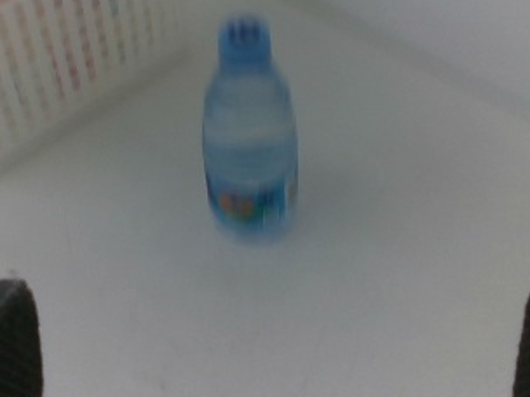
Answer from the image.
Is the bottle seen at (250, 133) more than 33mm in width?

yes

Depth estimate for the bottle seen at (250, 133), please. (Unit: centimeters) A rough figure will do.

49cm

